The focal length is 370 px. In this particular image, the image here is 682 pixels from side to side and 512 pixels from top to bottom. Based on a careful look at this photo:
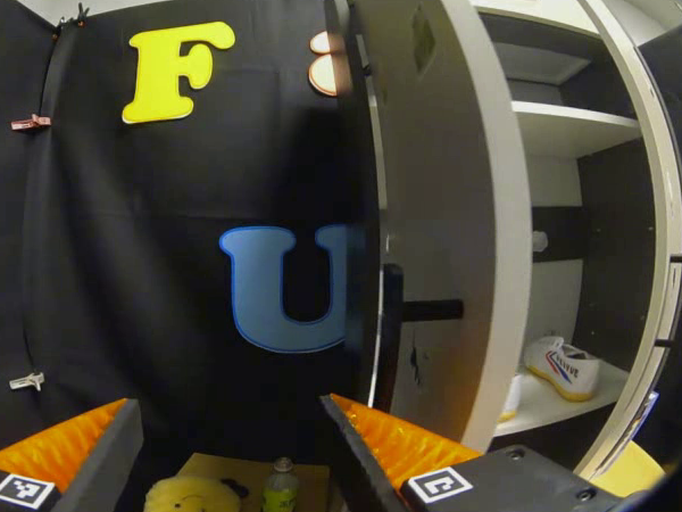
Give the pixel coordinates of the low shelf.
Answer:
(548, 405)

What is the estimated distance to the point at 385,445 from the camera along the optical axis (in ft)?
0.361

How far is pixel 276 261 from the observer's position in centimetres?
78.3

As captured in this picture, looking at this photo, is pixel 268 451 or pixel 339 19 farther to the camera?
pixel 268 451

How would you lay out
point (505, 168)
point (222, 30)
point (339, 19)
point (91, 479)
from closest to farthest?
point (91, 479) → point (505, 168) → point (339, 19) → point (222, 30)

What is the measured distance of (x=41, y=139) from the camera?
60.7cm

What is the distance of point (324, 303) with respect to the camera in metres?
0.800

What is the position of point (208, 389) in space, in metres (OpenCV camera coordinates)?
(-0.290, 0.368, 0.771)

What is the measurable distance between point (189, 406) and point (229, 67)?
958 millimetres

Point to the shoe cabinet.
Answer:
[617,115]

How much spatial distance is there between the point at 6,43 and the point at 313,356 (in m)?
1.154

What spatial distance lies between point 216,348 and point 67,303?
372mm

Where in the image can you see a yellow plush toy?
[191,509]

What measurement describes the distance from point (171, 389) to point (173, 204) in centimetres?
51.0

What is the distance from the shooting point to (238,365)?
2.560 feet

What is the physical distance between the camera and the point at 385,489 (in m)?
0.082

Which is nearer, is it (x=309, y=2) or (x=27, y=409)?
(x=27, y=409)

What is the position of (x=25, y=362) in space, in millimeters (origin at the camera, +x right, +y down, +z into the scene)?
(-683, 306, 563)

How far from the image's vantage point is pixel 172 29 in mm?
718

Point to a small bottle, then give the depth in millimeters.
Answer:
[277, 490], 506 millimeters

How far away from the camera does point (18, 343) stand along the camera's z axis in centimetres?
55.2
